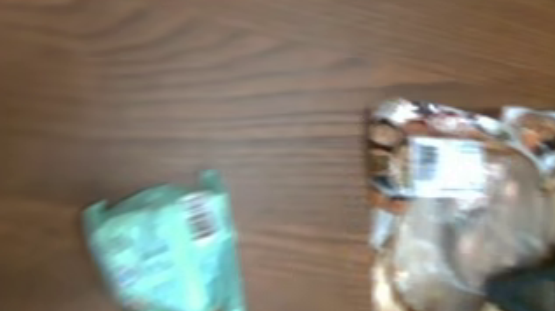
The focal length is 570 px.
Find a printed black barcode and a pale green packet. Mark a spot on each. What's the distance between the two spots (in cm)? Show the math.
Printed black barcode: pixel (196, 201), depth ≈ 32.9 cm
Pale green packet: pixel (161, 238), depth ≈ 31.8 cm
Gap in the image plane ≈ 2.6 cm
Depth gap = 32.9 − 31.8 = 1.1 cm
Straight-line distance = √(gap in the image plane² + depth gap²) = √(2.6² + 1.1²) = 2.8 cm
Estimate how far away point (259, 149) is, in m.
0.364
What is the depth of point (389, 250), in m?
0.396
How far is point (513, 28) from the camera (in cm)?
44.2
